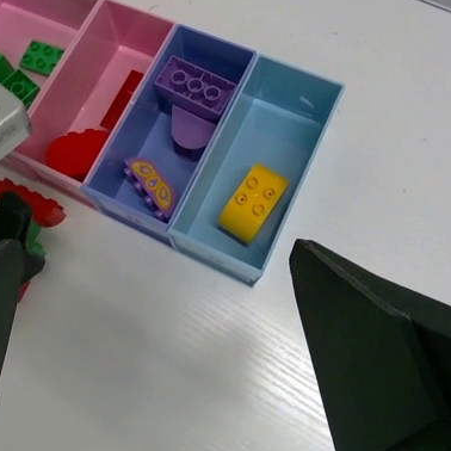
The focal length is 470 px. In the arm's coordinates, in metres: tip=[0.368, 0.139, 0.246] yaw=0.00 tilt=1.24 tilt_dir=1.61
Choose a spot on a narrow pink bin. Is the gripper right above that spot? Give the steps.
Narrow pink bin: at (121, 42)
Spot straight below the gripper: (194, 324)
Offset right in the image ≈ -0.063 m
Offset up in the image ≈ 0.272 m
Image right, in the arm's axes = (cos(yaw), sin(yaw)) = (cos(0.00), sin(0.00)) = (1.000, 0.000)
Image up, in the arm's axes = (-sin(yaw), cos(yaw)) = (0.000, 1.000)
Move = offset right · image right + offset up · image up = -0.063 · (1.000, 0.000) + 0.272 · (0.000, 1.000) = (-0.063, 0.272) m
New position = tip + move = (0.368, 0.139) + (-0.063, 0.272) = (0.305, 0.411) m
Length of the move = √((-0.063)² + 0.272²) = 0.279 m
Lined up (within 0.02 m)? 0.279 ≥ 0.02, so no
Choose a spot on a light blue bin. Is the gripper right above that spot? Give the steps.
Light blue bin: at (273, 125)
Spot straight below the gripper: (194, 324)
Offset right in the image ≈ 0.080 m
Offset up in the image ≈ 0.173 m
Image right, in the arm's axes = (cos(yaw), sin(yaw)) = (cos(0.00), sin(0.00)) = (1.000, 0.000)
Image up, in the arm's axes = (-sin(yaw), cos(yaw)) = (0.000, 1.000)
Move = offset right · image right + offset up · image up = 0.080 · (1.000, 0.000) + 0.173 · (0.000, 1.000) = (0.080, 0.173) m
New position = tip + move = (0.368, 0.139) + (0.080, 0.173) = (0.448, 0.312) m
Length of the move = √(0.080² + 0.173²) = 0.191 m
Lined up (within 0.02 m)? 0.191 ≥ 0.02, so no
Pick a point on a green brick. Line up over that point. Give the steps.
Green brick: at (41, 57)
Spot straight below the gripper: (194, 324)
Offset right in the image ≈ -0.143 m
Offset up in the image ≈ 0.256 m
Image right, in the arm's axes = (cos(yaw), sin(yaw)) = (cos(0.00), sin(0.00)) = (1.000, 0.000)
Image up, in the arm's axes = (-sin(yaw), cos(yaw)) = (0.000, 1.000)
Move = offset right · image right + offset up · image up = -0.143 · (1.000, 0.000) + 0.256 · (0.000, 1.000) = (-0.143, 0.256) m
New position = tip + move = (0.368, 0.139) + (-0.143, 0.256) = (0.225, 0.395) m
Length of the move = √((-0.143)² + 0.256²) = 0.293 m
Already lined up (within 0.02 m)? 0.293 ≥ 0.02, so no
